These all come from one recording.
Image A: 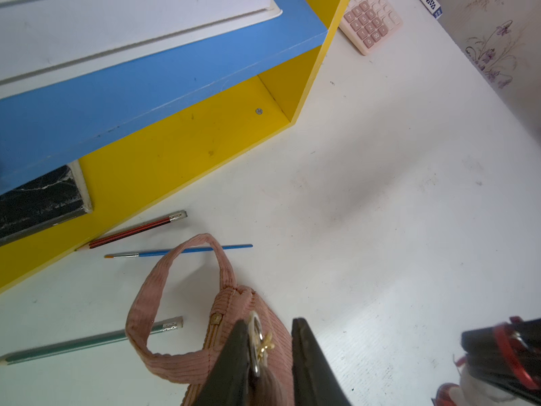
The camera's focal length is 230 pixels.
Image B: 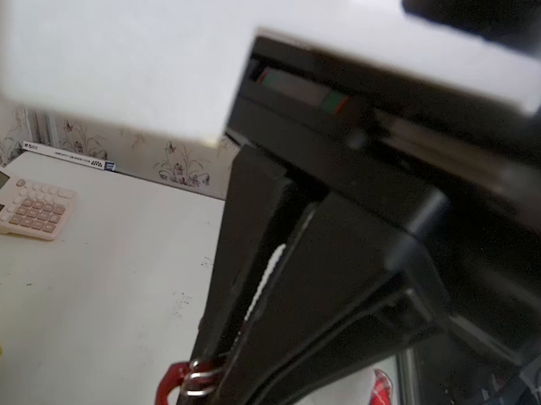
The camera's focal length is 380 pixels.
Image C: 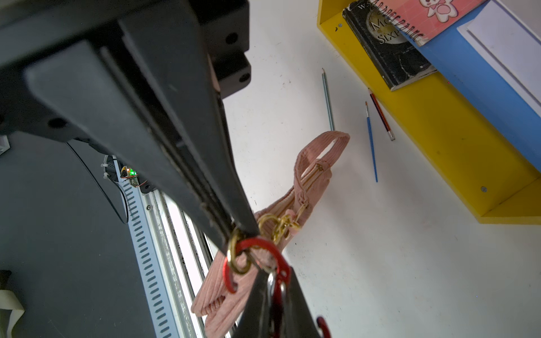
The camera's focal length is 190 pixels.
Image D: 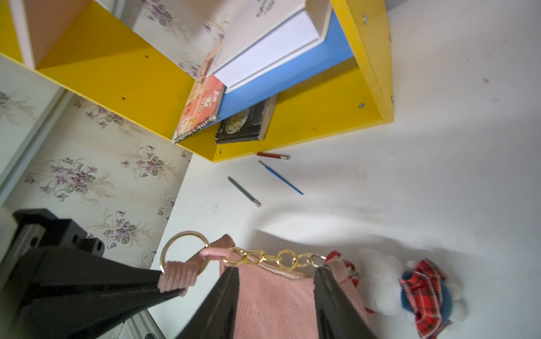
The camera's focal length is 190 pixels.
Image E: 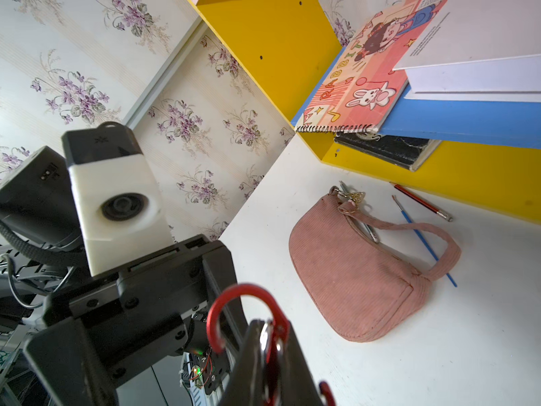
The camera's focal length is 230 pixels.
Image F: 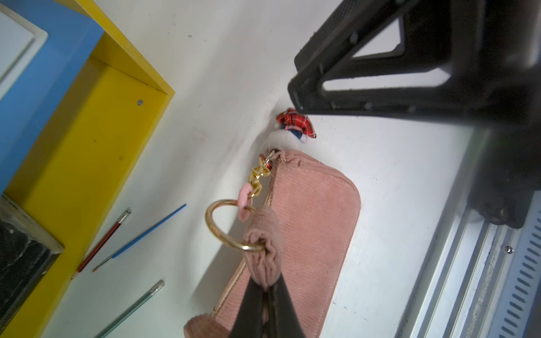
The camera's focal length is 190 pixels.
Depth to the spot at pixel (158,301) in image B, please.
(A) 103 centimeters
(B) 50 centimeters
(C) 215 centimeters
(B)
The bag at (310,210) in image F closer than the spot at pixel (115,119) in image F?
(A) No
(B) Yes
(B)
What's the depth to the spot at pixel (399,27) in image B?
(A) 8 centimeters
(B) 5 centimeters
(B)
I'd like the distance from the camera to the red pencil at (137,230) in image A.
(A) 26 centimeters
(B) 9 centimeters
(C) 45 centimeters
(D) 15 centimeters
(A)
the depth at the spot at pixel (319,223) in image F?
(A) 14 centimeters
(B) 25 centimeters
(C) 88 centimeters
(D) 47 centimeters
(B)
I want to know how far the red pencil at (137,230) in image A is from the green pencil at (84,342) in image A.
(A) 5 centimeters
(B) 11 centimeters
(B)
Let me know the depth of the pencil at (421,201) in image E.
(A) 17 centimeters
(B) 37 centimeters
(B)
